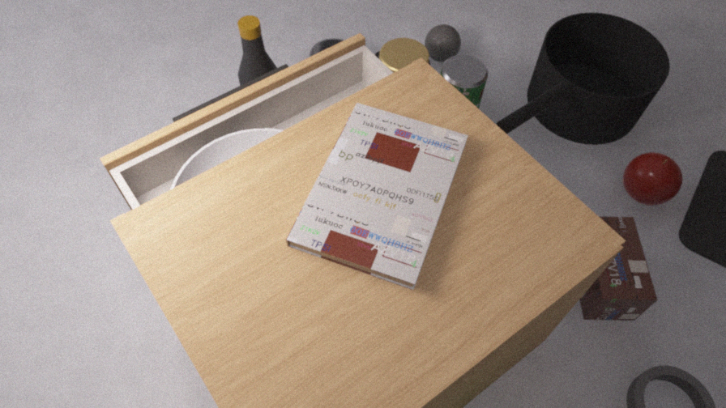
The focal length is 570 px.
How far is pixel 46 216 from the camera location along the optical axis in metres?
0.864

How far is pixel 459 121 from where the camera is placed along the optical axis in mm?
632

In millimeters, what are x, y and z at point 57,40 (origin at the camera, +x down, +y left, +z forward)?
(-311, 578, 1075)

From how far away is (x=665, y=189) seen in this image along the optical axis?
0.839 m

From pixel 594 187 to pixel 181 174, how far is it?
25.19 inches

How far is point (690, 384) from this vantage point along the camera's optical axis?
720 mm

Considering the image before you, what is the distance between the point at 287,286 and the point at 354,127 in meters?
0.190

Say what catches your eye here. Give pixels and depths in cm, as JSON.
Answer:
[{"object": "pot", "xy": [597, 68], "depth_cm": 105.4}, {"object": "ball", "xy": [442, 42], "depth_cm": 100.9}, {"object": "book", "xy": [379, 195], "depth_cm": 56.0}]

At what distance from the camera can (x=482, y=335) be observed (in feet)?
1.632

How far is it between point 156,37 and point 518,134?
2.294 ft

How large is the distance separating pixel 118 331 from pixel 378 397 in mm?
457

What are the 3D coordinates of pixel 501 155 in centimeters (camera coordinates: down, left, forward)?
(-5.2, -14.8, 60.7)

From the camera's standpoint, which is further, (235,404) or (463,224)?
(463,224)

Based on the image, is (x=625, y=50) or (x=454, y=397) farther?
(x=625, y=50)

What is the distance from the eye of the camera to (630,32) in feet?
3.181

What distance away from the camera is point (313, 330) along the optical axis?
0.497 meters

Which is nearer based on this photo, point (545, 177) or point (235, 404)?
point (235, 404)

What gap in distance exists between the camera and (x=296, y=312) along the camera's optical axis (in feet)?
1.659
